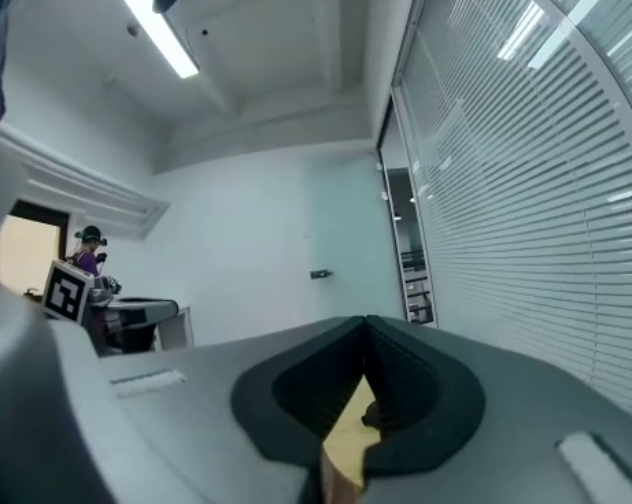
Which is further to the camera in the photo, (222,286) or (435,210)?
(222,286)

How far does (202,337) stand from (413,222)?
113.31 inches

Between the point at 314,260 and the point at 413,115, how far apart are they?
1615 millimetres

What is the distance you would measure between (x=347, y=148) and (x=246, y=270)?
1767mm

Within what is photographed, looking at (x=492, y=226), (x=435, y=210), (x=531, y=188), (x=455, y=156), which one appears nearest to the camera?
(x=531, y=188)

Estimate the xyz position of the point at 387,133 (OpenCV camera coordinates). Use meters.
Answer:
(0.684, -1.191, 1.771)

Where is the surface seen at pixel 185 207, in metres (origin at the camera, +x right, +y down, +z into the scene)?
(-1.676, -0.504, 2.500)

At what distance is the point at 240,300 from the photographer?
7.625 feet

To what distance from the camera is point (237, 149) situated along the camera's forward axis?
2.531m

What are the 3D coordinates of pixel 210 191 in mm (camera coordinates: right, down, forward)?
(-1319, -699, 2436)

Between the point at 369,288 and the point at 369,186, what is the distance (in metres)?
1.077

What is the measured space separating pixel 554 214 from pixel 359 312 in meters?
1.935

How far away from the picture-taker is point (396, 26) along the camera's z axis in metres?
0.753

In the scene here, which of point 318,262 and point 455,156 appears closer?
point 455,156

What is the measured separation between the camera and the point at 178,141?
273.8cm

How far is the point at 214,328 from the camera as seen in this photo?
238.3 centimetres

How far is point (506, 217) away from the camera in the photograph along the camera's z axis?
47.0cm

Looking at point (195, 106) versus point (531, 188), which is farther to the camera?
point (195, 106)

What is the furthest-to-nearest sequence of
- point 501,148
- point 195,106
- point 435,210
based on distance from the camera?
point 195,106 → point 435,210 → point 501,148

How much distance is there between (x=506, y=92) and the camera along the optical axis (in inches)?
12.41

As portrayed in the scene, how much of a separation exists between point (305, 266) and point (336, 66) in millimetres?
2371

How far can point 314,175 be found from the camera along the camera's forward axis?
2.199m

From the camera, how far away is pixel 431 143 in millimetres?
861
